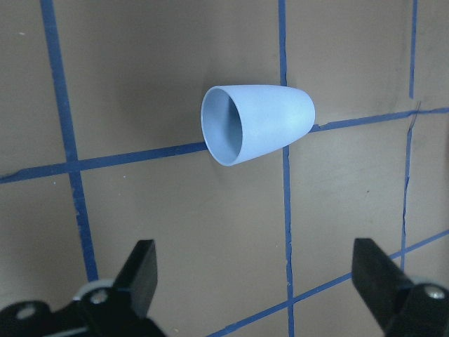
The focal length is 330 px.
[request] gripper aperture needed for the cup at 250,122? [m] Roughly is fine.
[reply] 0.07 metres
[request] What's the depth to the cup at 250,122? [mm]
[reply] 295 millimetres
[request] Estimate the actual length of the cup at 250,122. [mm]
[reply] 119 millimetres
